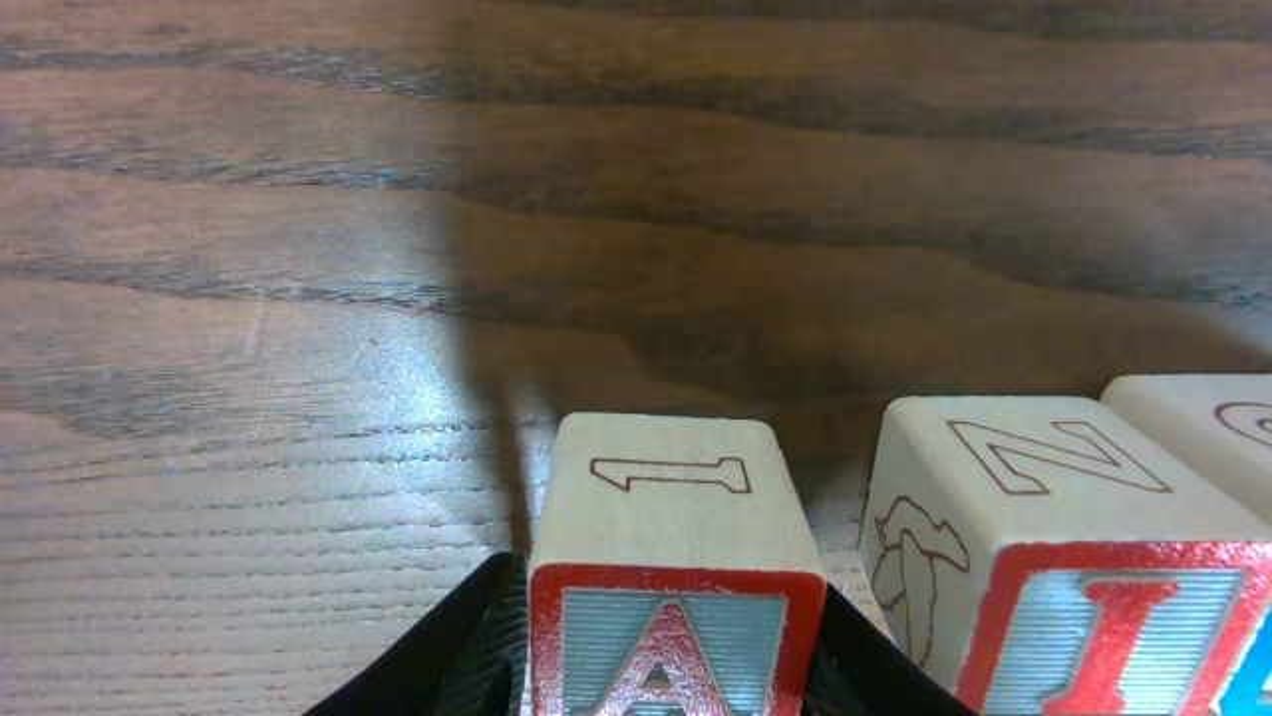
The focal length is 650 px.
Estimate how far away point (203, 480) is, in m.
0.093
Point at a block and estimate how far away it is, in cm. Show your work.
Position in the image: (678, 575)
Endpoints: (531, 564), (821, 564)
Apparent span = 821 − 531 = 290 px
Real span ≈ 3.0 cm
Depth = focal length × real span / apparent span = 650 × 3.0 / 290 = 6.7 cm
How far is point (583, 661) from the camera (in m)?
0.069
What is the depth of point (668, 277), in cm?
8.1
